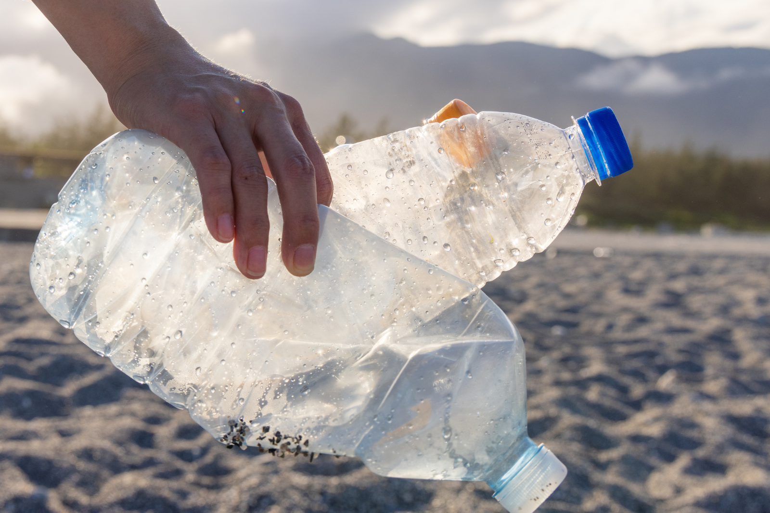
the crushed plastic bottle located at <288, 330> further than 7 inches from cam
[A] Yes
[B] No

[A]

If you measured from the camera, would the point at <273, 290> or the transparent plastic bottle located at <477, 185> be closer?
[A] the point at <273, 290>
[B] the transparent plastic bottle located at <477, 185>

[A]

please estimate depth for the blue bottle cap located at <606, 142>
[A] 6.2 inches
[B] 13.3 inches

[B]

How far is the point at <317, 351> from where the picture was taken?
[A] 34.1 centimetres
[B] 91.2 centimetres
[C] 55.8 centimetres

[A]

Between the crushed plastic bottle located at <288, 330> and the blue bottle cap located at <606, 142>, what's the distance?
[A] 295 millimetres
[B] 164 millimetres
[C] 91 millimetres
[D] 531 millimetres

[B]

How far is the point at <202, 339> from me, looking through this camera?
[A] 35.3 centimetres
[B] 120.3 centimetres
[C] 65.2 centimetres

[A]

